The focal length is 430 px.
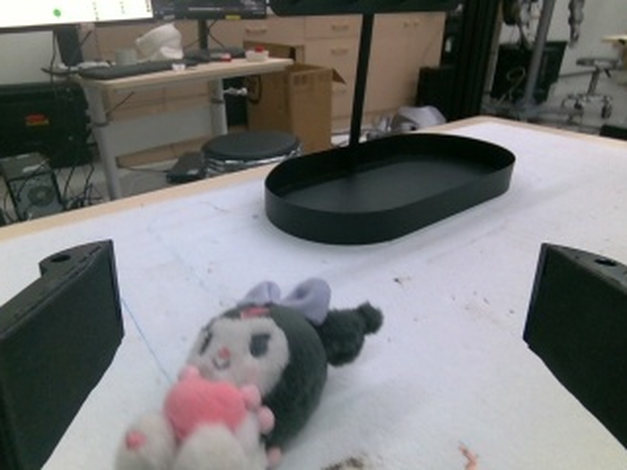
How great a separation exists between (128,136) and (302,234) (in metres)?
1.708

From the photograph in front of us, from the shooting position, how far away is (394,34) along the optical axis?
3029 millimetres

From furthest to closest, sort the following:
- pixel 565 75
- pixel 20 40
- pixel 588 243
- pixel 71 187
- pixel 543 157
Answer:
pixel 565 75
pixel 20 40
pixel 71 187
pixel 543 157
pixel 588 243

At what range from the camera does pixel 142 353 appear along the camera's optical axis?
237 millimetres

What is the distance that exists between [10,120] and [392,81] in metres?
2.470

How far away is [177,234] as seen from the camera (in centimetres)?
36.7

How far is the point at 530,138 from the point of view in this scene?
0.648 m

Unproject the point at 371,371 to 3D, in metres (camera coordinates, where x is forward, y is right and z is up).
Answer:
(0.231, 0.031, -0.073)

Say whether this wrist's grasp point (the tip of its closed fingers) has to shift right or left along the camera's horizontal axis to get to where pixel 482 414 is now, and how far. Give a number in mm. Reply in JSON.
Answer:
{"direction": "right", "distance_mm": 80}

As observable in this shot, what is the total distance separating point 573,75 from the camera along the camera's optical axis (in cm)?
387.0

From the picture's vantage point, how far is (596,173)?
51.2 cm

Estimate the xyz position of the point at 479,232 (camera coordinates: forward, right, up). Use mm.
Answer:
(380, 142, 3)

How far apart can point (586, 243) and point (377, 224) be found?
6.81 inches

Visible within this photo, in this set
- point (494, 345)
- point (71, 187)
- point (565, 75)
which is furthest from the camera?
point (565, 75)

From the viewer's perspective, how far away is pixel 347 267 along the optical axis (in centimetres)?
32.4

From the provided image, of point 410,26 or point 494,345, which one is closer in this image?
point 494,345

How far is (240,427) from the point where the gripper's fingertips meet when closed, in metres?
0.072

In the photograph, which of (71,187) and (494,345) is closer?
(494,345)

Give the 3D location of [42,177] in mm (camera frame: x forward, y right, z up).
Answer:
(1393, -937, 200)

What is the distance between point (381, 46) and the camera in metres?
2.981

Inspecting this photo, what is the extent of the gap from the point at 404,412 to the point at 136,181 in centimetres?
215.6

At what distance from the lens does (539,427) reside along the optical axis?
0.668 feet

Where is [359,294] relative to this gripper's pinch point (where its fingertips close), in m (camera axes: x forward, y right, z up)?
(0.180, 0.030, -0.033)

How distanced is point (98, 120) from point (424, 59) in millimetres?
2557

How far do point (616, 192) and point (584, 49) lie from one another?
4.184m

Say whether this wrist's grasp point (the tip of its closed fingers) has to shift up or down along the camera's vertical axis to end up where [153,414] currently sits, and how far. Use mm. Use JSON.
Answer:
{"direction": "down", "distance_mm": 55}

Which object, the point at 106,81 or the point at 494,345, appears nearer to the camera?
the point at 494,345
